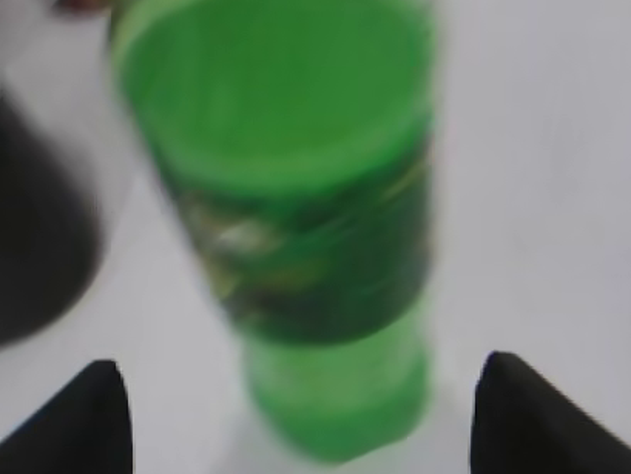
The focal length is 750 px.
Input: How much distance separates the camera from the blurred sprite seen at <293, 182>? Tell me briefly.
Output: Somewhere near 11.8 cm.
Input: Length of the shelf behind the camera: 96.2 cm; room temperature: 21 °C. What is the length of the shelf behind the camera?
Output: 96.2 cm
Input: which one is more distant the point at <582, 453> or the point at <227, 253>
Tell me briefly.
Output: the point at <227, 253>
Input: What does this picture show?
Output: A blurry close-up of a green bottle with a darker label band on a pale surface, with a dark object at the left and two black gripper tips at the bottom.
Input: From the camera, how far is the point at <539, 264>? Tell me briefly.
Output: Somewhere near 27.4 cm.
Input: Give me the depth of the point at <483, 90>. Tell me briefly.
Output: Roughly 32.7 cm.
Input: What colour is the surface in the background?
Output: The surface is a pale grey.
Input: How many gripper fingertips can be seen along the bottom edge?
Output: Two fingertips
